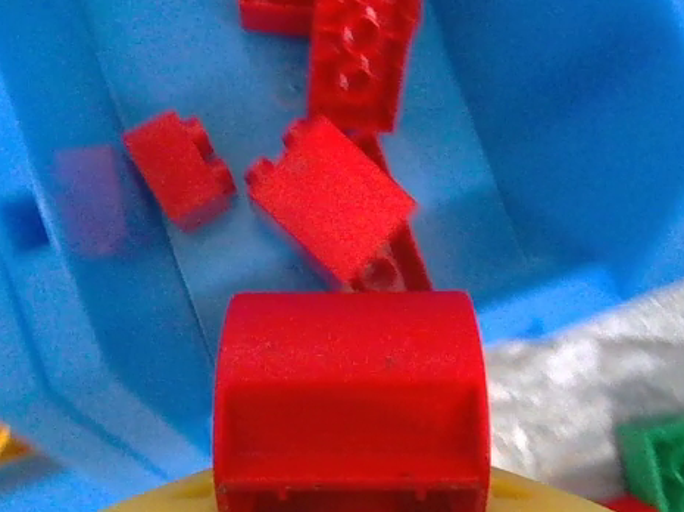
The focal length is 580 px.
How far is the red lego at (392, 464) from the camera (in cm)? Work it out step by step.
True size ≈ 3.1 cm
Opposite edges: (214, 464), (489, 464)
Size in the image = 489 - 214 = 275 px
Distance from the camera = focal length × true size / size in the image = 580 × 3.1 / 275 = 6.5 cm
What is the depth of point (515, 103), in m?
0.190
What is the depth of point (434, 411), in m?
0.067
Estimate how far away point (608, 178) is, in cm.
15.8
